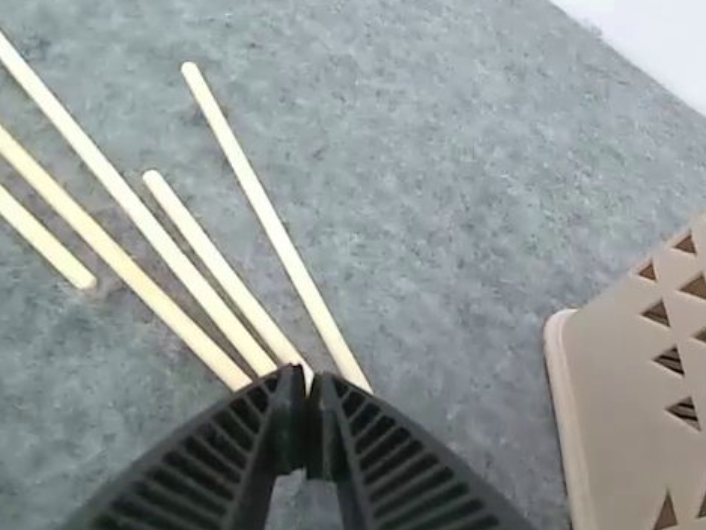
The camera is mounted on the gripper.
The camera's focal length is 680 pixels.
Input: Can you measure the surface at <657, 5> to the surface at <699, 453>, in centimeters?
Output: It's about 29.8 cm.
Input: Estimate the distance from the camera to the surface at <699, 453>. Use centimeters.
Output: Somewhere near 17.9 cm.
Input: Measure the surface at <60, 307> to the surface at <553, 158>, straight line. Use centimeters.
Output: Best guess: 22.5 cm.
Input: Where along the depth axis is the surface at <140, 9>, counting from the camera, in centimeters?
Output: The depth is 25.5 cm.
